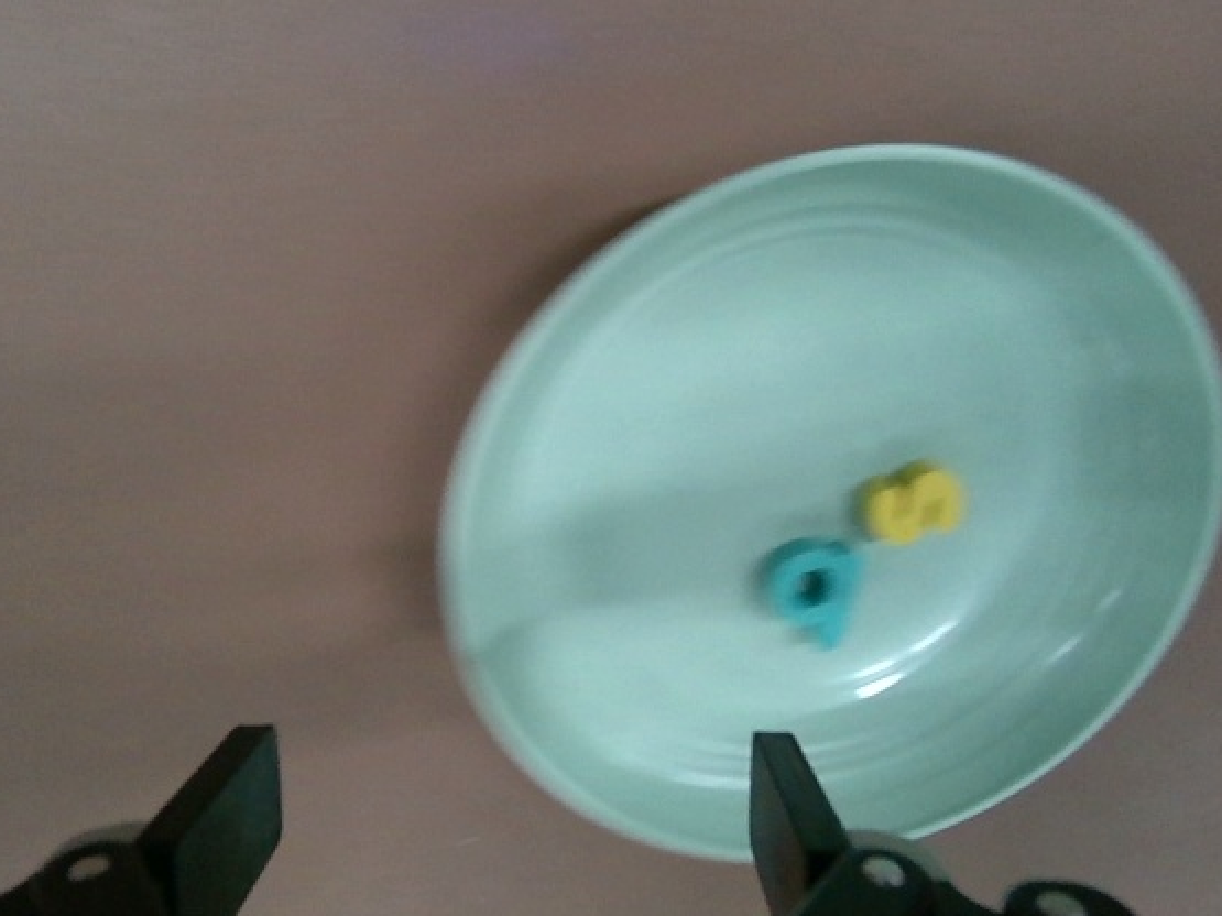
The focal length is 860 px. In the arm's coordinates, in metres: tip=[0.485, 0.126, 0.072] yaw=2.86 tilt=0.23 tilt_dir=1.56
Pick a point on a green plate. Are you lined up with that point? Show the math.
Green plate: pixel (705, 353)
Spot straight below the gripper: (518, 590)
Offset right in the image ~ 0.049 m
Offset up in the image ~ 0.061 m
Image right, in the arm's axes = (cos(yaw), sin(yaw)) = (cos(2.86), sin(2.86)) = (-0.961, 0.278)
Image up, in the arm's axes = (-sin(yaw), cos(yaw)) = (-0.278, -0.961)
Move = offset right * image right + offset up * image up = 0.049 * (-0.961, 0.278) + 0.061 * (-0.278, -0.961) = (-0.064, -0.045) m
Goal = tip + move = (0.485, 0.126) + (-0.064, -0.045) = (0.421, 0.081) m
Distance to move = sqrt((-0.064)**2 + (-0.045)**2) = 0.078 m
Lined up (within 0.02 m)? 0.078 >= 0.02, so no
